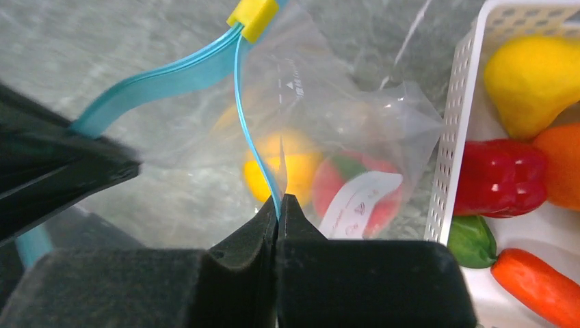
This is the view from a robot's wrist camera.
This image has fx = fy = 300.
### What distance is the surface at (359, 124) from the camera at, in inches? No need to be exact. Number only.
12

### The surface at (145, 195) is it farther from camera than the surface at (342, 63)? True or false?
true

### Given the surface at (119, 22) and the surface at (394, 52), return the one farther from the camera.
surface at (119, 22)

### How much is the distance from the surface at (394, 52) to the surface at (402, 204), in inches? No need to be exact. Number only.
6

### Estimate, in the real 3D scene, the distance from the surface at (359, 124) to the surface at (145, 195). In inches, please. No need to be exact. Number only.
11

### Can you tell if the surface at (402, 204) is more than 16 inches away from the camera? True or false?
false

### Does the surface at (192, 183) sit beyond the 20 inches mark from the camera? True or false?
false

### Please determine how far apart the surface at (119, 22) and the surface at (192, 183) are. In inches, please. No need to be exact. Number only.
8

